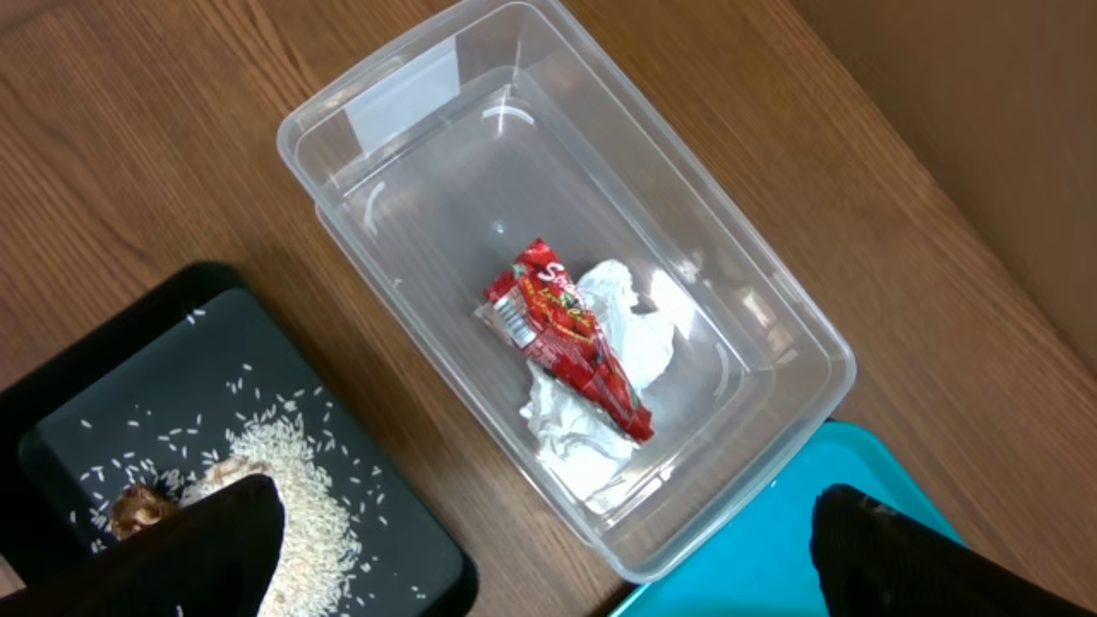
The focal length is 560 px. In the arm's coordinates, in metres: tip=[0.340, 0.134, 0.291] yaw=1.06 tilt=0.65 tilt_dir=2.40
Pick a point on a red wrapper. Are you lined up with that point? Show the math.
Red wrapper: at (539, 316)
Where the gripper would land if it went straight down: (474, 433)
Gap right in the picture ≈ 0.033 m
Gap up in the picture ≈ 0.072 m
Picture right, in the arm's axes = (cos(yaw), sin(yaw)) = (cos(1.06), sin(1.06)) = (0.489, 0.872)
Picture up, in the arm's axes = (-sin(yaw), cos(yaw)) = (-0.872, 0.489)
Move = gap right × picture right + gap up × picture up = 0.033 × (0.489, 0.872) + 0.072 × (-0.872, 0.489) = (-0.047, 0.064) m
Target = tip + move = (0.340, 0.134) + (-0.047, 0.064) = (0.293, 0.198) m
Distance to move = √((-0.047)² + 0.064²) = 0.079 m
Lined up (within 0.02 m)? 0.079 ≥ 0.02, so no
